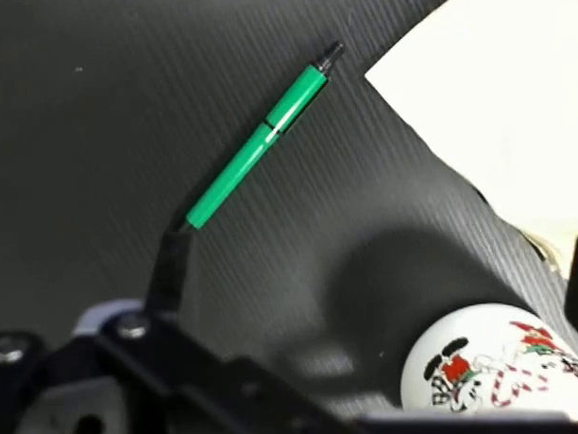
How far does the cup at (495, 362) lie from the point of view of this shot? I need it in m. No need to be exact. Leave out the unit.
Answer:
0.35
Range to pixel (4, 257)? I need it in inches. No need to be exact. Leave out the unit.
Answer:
14
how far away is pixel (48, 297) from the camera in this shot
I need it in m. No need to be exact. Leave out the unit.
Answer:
0.36
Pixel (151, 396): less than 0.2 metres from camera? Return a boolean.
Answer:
true
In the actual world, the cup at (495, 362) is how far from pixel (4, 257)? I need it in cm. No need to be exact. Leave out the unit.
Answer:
25
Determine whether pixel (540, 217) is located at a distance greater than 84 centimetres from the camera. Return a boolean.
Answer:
false
